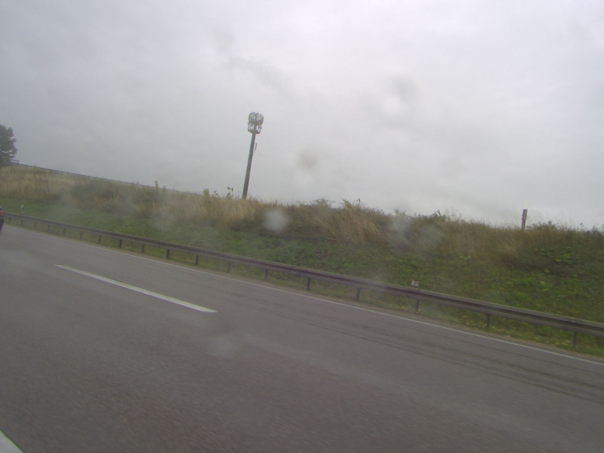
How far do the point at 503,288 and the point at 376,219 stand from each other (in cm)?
747

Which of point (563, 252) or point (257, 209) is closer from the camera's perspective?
point (563, 252)

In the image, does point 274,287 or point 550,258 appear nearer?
point 274,287

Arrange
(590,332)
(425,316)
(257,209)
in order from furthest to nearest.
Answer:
(257,209) → (425,316) → (590,332)

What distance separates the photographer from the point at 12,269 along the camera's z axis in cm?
889

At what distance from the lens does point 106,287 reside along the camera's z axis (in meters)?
8.07

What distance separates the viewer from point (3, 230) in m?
18.2

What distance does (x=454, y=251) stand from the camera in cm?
1529

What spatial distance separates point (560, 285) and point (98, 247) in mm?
18298

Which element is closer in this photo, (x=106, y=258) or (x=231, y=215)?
(x=106, y=258)

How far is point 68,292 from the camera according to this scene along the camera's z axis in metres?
7.23

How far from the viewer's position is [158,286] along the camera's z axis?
9207mm

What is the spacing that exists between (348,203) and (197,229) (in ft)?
35.7

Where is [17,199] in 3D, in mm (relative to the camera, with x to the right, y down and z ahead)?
(-27064, -2425, 38891)

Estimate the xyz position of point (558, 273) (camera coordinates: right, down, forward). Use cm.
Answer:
(896, 158, 1287)

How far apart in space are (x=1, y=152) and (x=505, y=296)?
69.2m

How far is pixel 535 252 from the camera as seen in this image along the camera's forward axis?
14035mm

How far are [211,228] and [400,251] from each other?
1151cm

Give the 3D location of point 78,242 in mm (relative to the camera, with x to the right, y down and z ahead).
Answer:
(-10323, 745, 18622)

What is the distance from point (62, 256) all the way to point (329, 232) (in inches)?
429

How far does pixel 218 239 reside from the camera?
69.3 ft

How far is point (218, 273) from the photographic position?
13948 mm

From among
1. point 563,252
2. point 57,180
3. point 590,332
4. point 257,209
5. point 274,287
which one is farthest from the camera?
point 57,180
